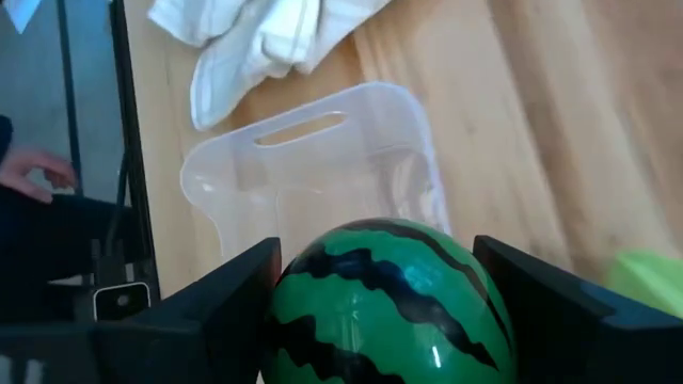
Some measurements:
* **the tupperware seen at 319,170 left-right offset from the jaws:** 3.1 cm left
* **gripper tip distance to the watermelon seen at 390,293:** 4.3 cm
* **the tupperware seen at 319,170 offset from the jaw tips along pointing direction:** 14.6 cm
